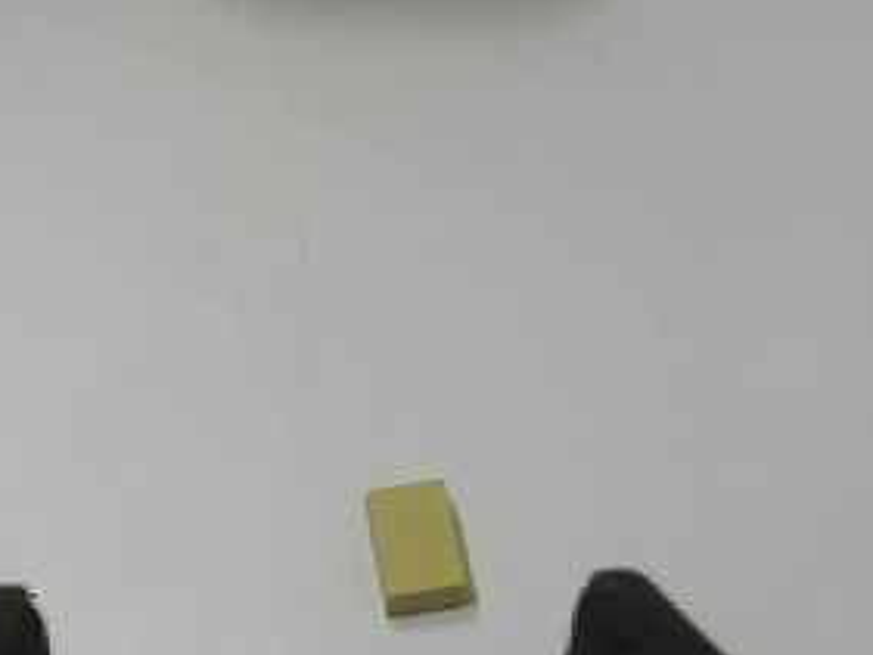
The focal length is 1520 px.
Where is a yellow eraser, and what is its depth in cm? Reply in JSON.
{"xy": [414, 516], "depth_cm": 37.7}
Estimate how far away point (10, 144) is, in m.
0.48
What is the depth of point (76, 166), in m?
0.48
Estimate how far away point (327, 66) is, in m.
0.50
